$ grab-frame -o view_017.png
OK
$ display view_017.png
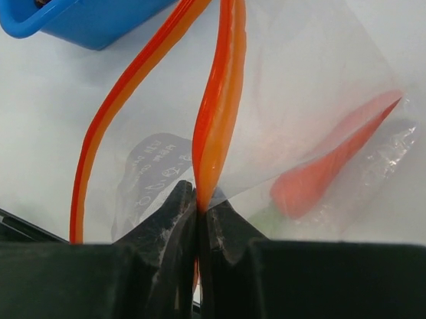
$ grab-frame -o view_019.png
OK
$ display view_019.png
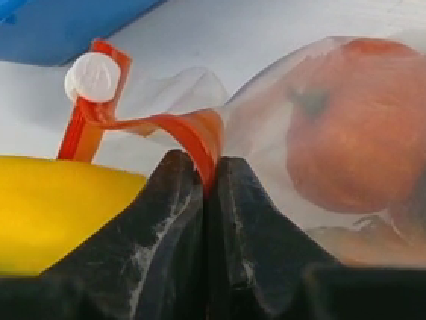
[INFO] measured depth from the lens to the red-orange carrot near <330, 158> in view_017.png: 34.3cm
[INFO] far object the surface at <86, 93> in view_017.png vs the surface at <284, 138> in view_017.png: the surface at <86, 93> in view_017.png
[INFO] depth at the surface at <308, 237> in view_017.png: 34.4cm
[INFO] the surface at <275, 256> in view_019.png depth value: 8.9cm
